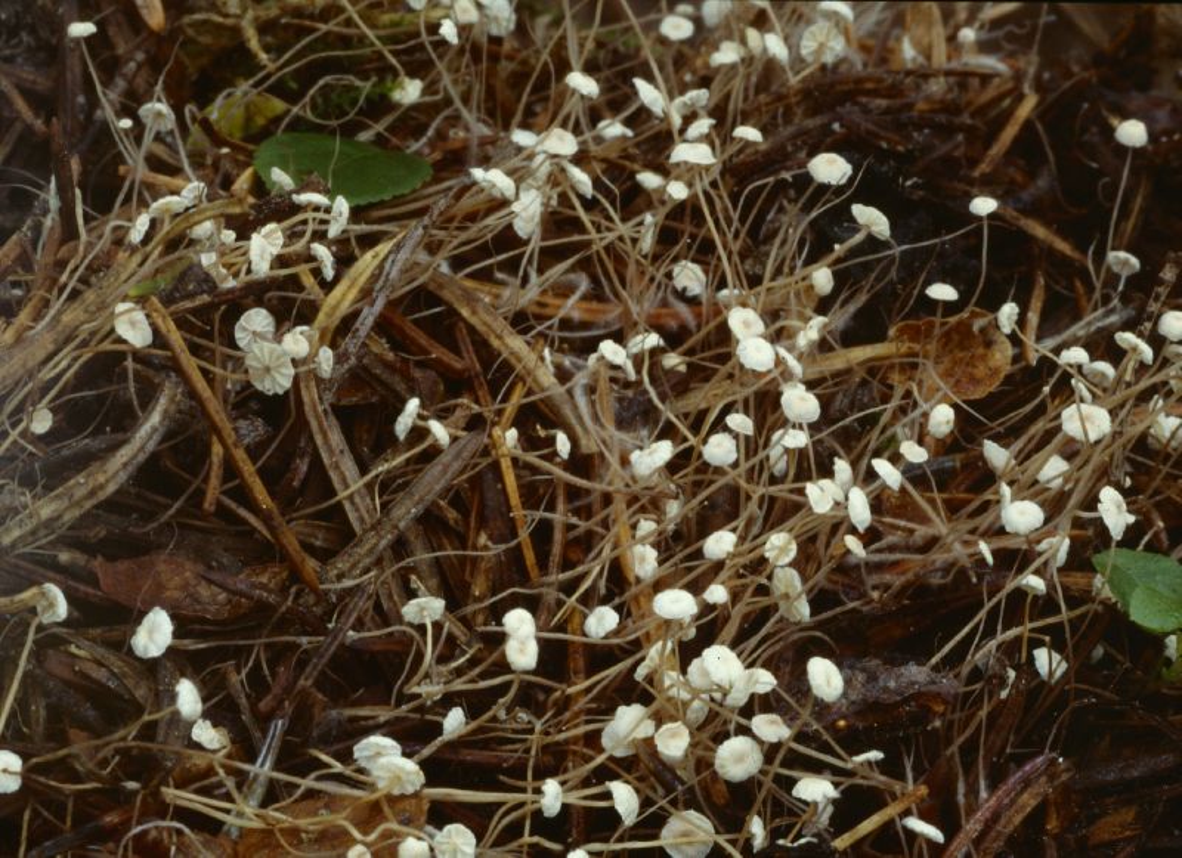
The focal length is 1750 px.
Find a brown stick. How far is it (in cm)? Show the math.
Location: (231, 446)
Edge pixels: (148, 299), (316, 591)
Span in pixels = sqrt((316 - 148)^2 + (591 - 299)^2) = 337 px
Physical span ≈ 2.8 cm
Depth = focal length * physical span / span in pixels = 1750 * 2.8 / 337 = 14.5 cm
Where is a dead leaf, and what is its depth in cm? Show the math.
Location: (179, 585)
Edge pixels: (95, 573), (278, 591)
Span in pixels = sqrt((278 - 95)^2 + (591 - 573)^2) = 184 px
Physical span ≈ 1.5 cm
Depth = focal length * physical span / span in pixels = 1750 * 1.5 / 184 = 14.3 cm
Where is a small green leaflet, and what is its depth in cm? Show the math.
Location: (342, 166)
Edge pixels: (254, 151), (429, 177)
Span in pixels = sqrt((429 - 254)^2 + (177 - 151)^2) = 177 px
Physical span ≈ 1.6 cm
Depth = focal length * physical span / span in pixels = 1750 * 1.6 / 177 = 15.8 cm
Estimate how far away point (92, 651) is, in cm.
14.0
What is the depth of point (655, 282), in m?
0.17
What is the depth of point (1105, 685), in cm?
14.8
